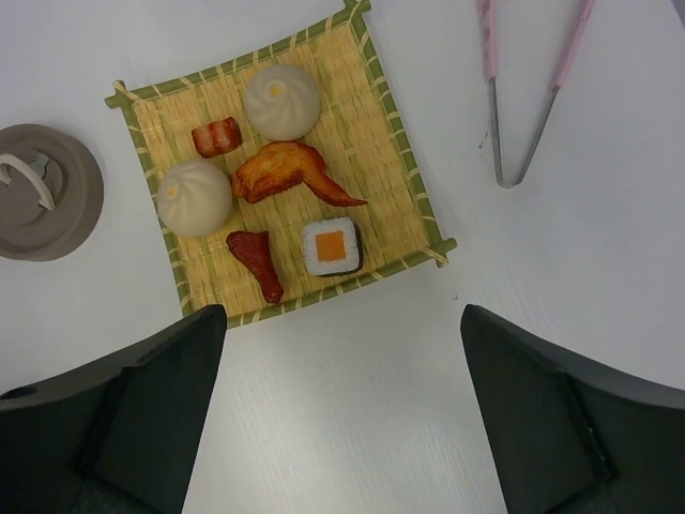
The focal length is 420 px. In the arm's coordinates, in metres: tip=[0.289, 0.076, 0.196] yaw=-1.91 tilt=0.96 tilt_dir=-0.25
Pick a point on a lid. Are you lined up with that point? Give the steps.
Lid: pixel (50, 179)
Going straight down, the gripper lands at: (374, 306)
Offset right in the image ≈ -0.266 m
Offset up in the image ≈ 0.108 m
Image right, in the arm's axes = (cos(yaw), sin(yaw)) = (cos(-1.91), sin(-1.91)) = (-0.333, -0.943)
Image up, in the arm's axes = (-sin(yaw), cos(yaw)) = (0.943, -0.333)
Move = offset right × image right + offset up × image up = -0.266 × (-0.333, -0.943) + 0.108 × (0.943, -0.333) = (0.190, 0.215) m
New position = tip + move = (0.289, 0.076) + (0.190, 0.215) = (0.479, 0.291) m
Length of the move = √(0.190² + 0.215²) = 0.287 m
Lined up (within 0.02 m)? 0.287 ≥ 0.02, so no
